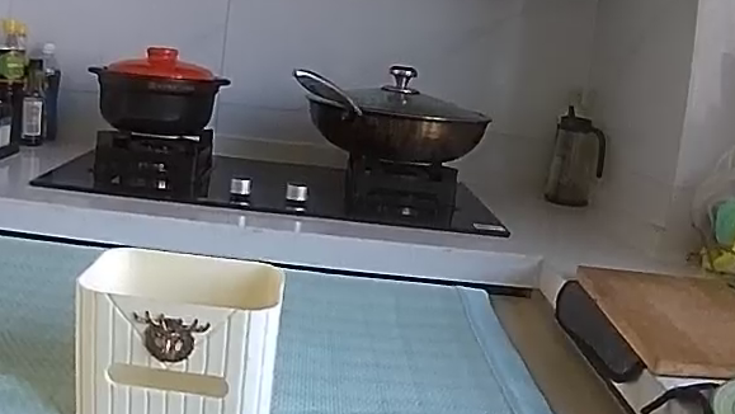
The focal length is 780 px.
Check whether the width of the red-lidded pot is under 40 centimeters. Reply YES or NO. YES.
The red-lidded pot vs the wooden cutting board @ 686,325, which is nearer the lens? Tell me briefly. The wooden cutting board, it seems.
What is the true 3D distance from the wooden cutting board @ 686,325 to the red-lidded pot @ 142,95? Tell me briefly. Approximately 91.7 centimeters.
